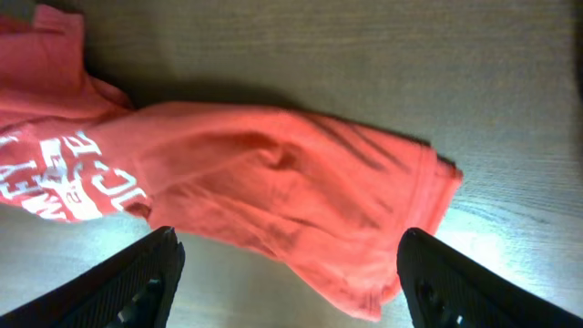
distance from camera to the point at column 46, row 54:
29.3 centimetres
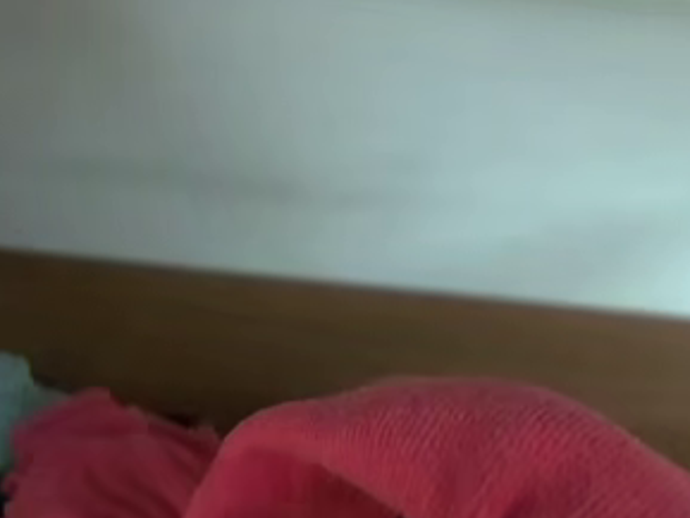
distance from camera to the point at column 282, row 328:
81.9 centimetres
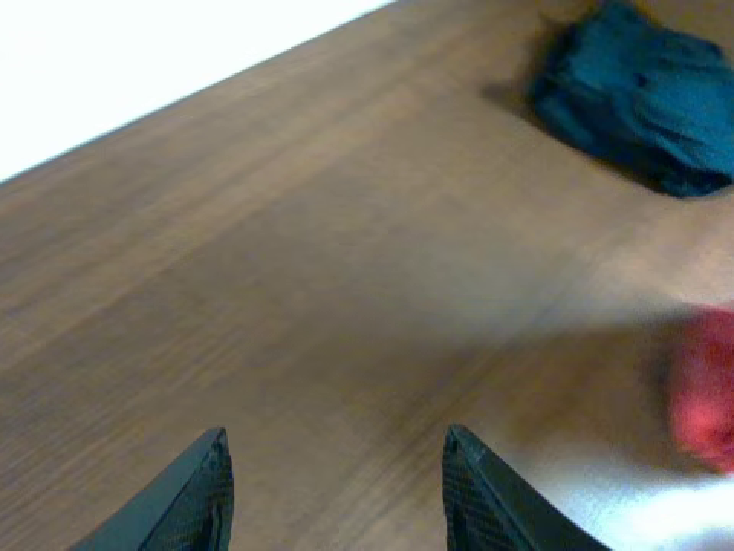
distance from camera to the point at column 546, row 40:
70.2 centimetres
